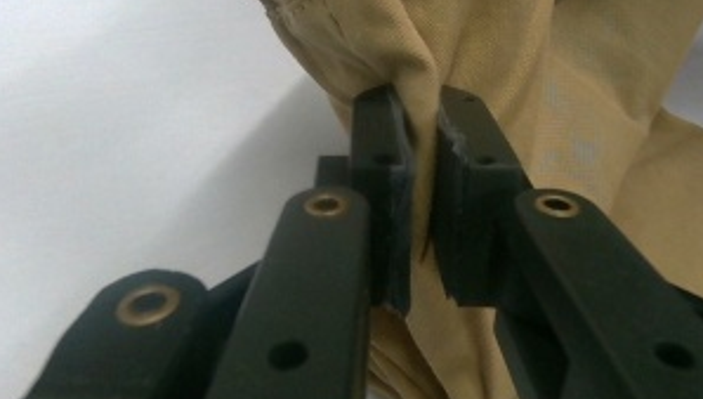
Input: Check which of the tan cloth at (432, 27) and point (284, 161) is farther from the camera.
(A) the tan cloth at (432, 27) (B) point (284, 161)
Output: B
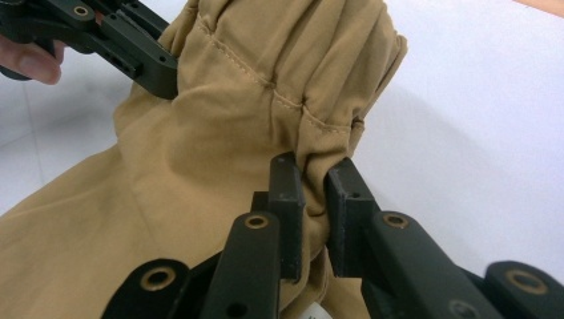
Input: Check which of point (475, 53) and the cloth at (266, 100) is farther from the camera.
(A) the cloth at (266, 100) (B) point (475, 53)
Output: B
